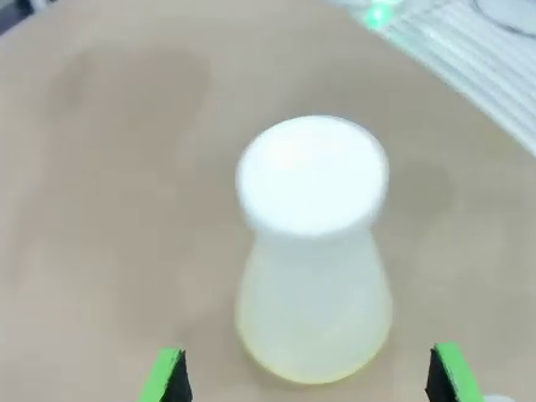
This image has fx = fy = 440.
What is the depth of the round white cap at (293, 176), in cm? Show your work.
Actual size ~ 5.2 cm
Endpoints: (236, 176), (387, 176)
Size in pixels = 387 - 236 = 151 px
Depth = focal length * actual size / size in pixels = 440 * 5.2 / 151 = 15.2 cm
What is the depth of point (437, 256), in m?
0.318
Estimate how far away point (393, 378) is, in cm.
27.8
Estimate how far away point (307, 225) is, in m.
0.140
